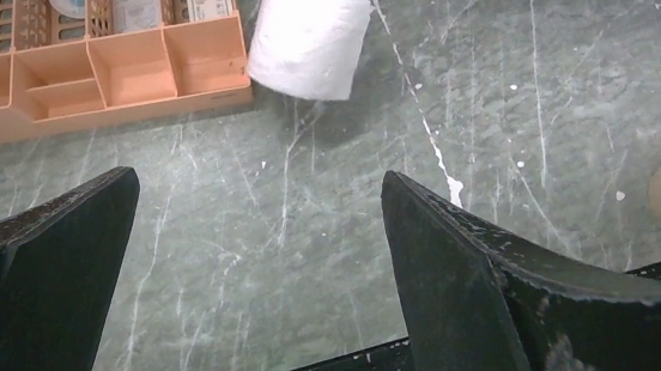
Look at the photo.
Query: Robot, is the white roll under 0.12 meters from your finger tips?
1) No
2) Yes
Result: 1) No
